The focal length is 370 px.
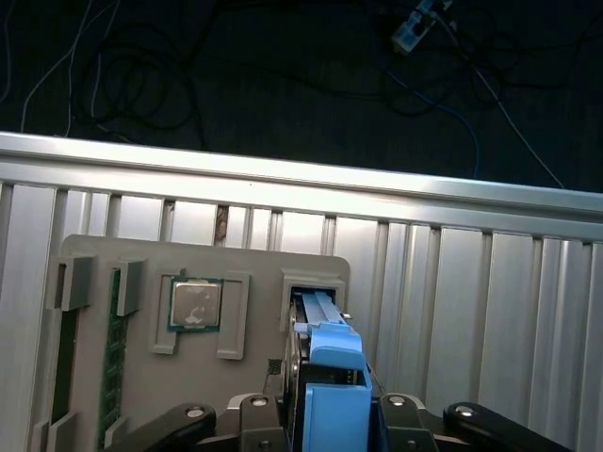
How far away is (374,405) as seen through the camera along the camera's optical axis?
0.113m

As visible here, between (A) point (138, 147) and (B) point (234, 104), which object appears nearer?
(A) point (138, 147)

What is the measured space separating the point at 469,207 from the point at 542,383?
143 millimetres

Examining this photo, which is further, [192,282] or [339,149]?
[339,149]

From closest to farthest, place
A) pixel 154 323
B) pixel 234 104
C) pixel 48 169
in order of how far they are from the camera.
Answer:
pixel 154 323
pixel 48 169
pixel 234 104

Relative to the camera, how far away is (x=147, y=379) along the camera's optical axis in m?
0.257

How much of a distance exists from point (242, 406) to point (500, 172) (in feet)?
3.939

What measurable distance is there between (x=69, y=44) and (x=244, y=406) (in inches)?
52.60

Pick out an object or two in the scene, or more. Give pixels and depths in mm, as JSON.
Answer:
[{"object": "disk", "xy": [331, 362], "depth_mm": 118}]

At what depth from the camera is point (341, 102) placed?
1.095m

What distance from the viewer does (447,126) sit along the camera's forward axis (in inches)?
43.58

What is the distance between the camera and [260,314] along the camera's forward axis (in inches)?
10.19

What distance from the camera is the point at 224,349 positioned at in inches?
9.99

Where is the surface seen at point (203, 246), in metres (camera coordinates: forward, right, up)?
(0.262, -0.069, -0.011)

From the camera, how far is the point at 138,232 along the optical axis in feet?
0.890

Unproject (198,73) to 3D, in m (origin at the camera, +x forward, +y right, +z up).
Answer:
(1.085, -0.303, 0.460)

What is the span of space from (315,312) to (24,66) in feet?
4.397

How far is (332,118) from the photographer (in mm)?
1094
